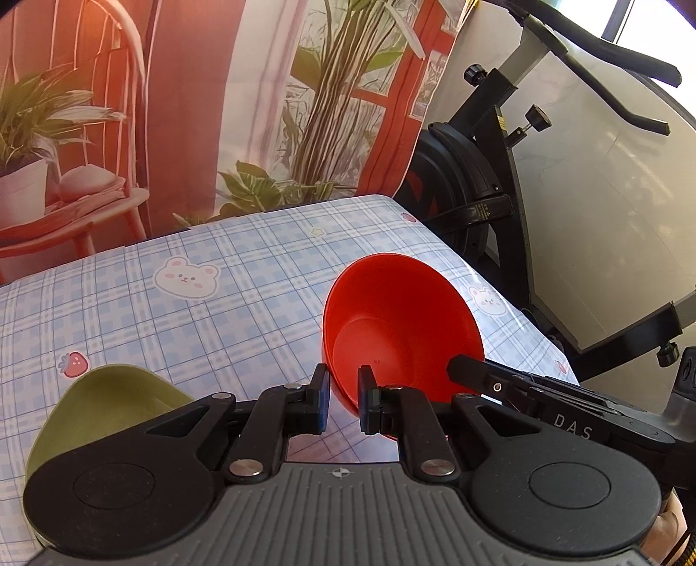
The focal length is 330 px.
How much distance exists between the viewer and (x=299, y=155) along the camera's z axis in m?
0.492

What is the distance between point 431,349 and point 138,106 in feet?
1.320

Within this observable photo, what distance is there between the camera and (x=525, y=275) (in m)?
0.573

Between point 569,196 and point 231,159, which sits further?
point 569,196

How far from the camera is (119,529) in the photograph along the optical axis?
1.33 inches

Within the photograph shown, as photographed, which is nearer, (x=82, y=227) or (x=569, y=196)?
(x=82, y=227)

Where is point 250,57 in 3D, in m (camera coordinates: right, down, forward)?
(-0.113, -0.292, 0.317)

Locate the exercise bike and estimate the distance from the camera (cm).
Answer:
(486,183), 57.5 cm

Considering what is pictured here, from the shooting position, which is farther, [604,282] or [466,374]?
[604,282]

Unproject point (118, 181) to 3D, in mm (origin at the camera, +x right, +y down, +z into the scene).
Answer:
(-297, -148, 342)

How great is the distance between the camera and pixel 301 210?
1.263 ft

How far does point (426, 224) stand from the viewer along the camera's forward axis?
690mm

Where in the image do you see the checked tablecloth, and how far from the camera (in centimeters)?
(226,314), 26.0 centimeters

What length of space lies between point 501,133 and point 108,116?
64.2 cm

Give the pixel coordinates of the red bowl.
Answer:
[400,322]

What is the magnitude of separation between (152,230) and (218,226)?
188 mm

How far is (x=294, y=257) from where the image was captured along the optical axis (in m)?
0.325

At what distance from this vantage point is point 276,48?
323 mm

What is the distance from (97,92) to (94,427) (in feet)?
1.115

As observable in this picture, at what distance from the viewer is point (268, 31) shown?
296 mm
